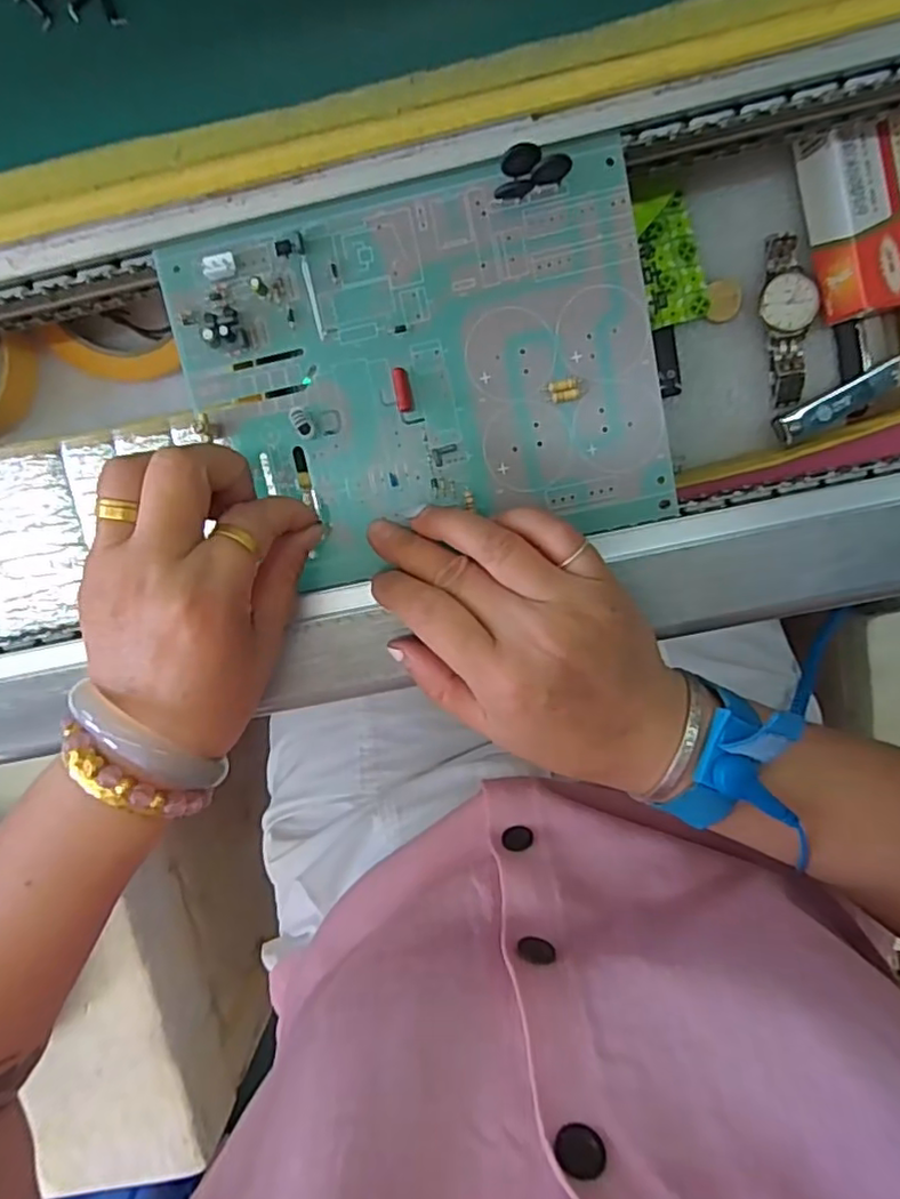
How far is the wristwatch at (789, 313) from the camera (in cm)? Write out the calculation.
Opposite edges: (789, 233), (789, 411)
True span ≈ 8.7 cm
Apparent span = 411 - 233 = 178 px
Focal length ≈ 690 px
Distance from the camera = focal length × true span / apparent span = 690 × 8.7 / 178 = 33.7 cm
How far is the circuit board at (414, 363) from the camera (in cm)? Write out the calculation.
Opposite edges: (192, 403), (649, 307)
True span ≈ 18.6 cm
Apparent span = √((649 - 192)² + (403 - 307)²) = 467 px
Distance from the camera = focal length × true span / apparent span = 690 × 18.6 / 467 = 27.5 cm
